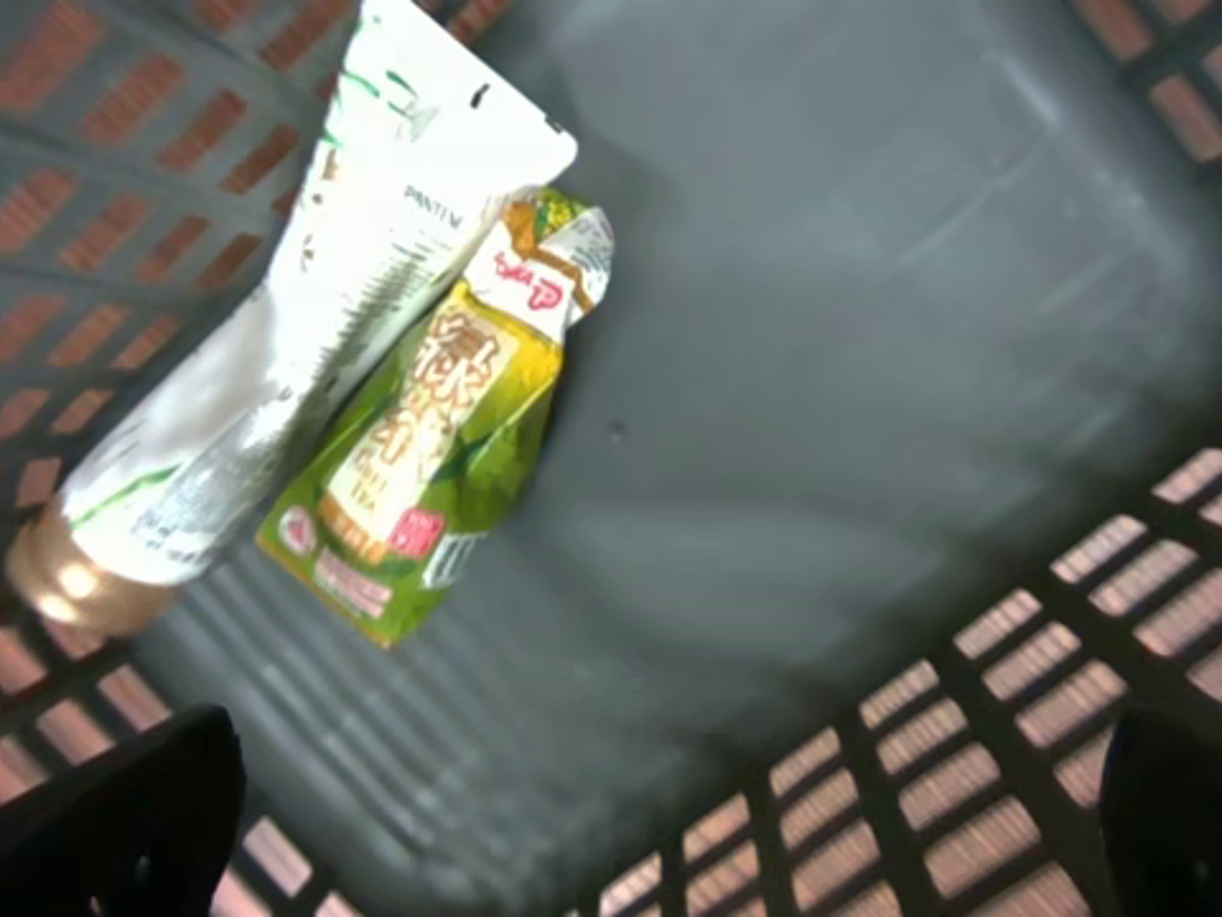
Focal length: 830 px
Judging by eye, the basket is 11.1 inches from the camera.
The real-world width of the packet seen at [403, 495] is close to 2.0 inches.
In the real world, the longest dimension of the packet seen at [403, 495] is about 5.4 inches.
